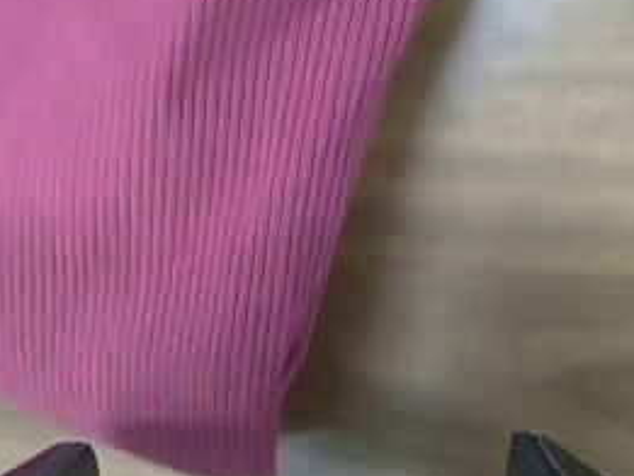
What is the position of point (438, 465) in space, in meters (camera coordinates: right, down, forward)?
(0.021, 0.039, 0.163)

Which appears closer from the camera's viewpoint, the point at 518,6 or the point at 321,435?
the point at 518,6

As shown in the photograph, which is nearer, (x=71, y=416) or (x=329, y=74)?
(x=329, y=74)

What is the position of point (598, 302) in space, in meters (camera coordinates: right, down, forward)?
(0.044, 0.010, 0.148)

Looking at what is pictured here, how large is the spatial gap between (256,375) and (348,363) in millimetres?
24

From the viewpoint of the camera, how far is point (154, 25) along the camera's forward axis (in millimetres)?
139

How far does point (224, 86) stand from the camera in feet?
0.45

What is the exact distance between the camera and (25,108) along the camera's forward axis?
0.500 ft

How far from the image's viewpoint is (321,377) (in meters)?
0.17

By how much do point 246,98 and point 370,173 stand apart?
1.05 inches

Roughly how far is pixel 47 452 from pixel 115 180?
0.134 feet

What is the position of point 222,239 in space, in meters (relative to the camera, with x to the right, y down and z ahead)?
(-0.014, 0.000, 0.143)

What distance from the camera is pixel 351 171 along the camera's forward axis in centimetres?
14.1

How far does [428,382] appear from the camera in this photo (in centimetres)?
16.0

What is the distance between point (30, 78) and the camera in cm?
15.2

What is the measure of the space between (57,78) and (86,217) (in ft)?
0.07

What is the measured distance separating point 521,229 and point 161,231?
0.06 m

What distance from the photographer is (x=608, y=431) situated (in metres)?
0.15

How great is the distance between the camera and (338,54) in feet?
0.45

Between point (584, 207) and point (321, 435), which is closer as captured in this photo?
point (584, 207)
